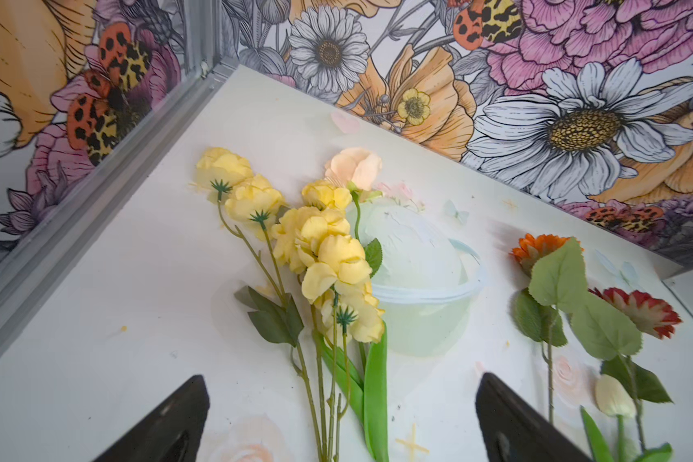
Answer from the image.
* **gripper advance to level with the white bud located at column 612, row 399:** 14 centimetres
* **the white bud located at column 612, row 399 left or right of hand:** right
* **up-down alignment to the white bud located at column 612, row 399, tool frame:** down by 21 centimetres
